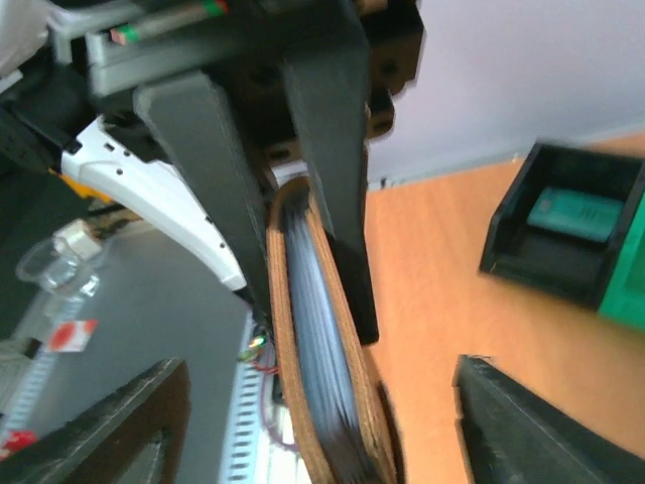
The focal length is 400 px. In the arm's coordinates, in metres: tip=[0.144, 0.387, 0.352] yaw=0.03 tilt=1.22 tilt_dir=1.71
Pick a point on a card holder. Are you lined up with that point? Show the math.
Card holder: pixel (333, 387)
Going straight down, the gripper lands at: (322, 379)
Offset right in the image ≈ 0.008 m
Offset up in the image ≈ -0.010 m
Image right, in the arm's axes = (cos(yaw), sin(yaw)) = (cos(0.03), sin(0.03)) = (1.000, 0.030)
Image up, in the arm's axes = (-sin(yaw), cos(yaw)) = (-0.030, 1.000)
Move = offset right × image right + offset up × image up = 0.008 × (1.000, 0.030) + (-0.010) × (-0.030, 1.000) = (0.008, -0.010) m
Target = tip + move = (0.144, 0.387) + (0.008, -0.010) = (0.152, 0.377) m
Distance to move = √(0.008² + (-0.010)²) = 0.013 m
Lined up (within 0.02 m)? 0.013 < 0.02, so yes
